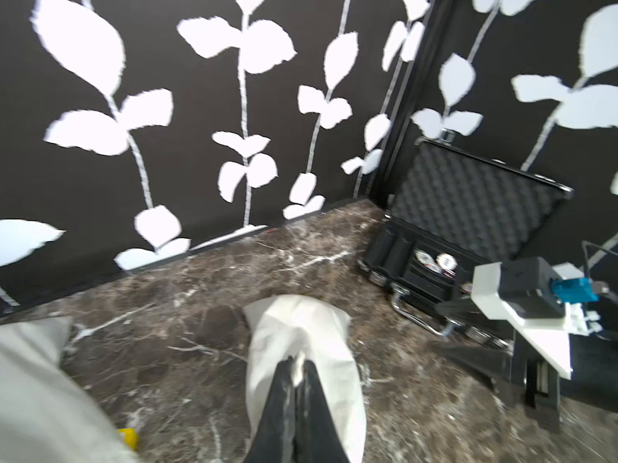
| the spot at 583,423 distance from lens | 44.7 centimeters. |
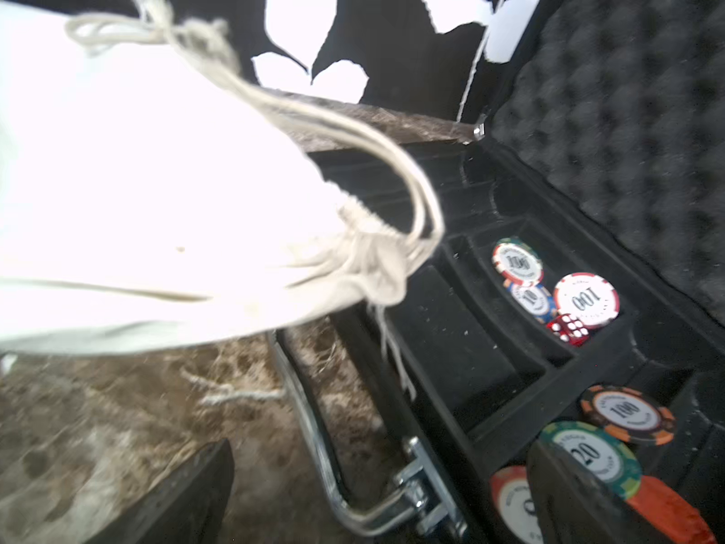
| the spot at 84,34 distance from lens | 12.4 centimeters. |
